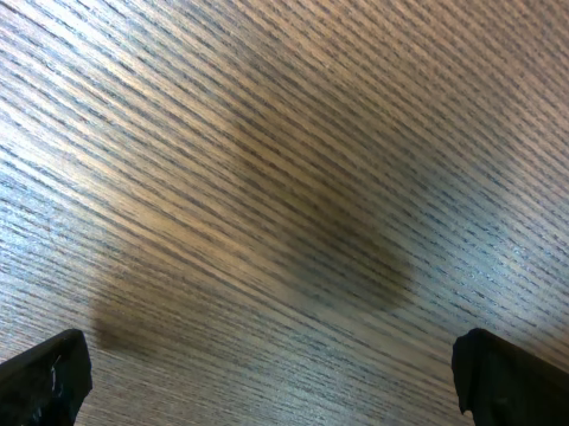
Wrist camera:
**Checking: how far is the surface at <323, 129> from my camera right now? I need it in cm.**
9.0 cm.

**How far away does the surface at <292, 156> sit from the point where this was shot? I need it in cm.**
9.1 cm.

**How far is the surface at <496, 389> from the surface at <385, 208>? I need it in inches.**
1.8 in.

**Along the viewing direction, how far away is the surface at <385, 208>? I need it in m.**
0.098 m.

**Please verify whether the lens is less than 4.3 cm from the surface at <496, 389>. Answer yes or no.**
No.

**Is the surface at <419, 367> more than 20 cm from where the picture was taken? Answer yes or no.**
No.

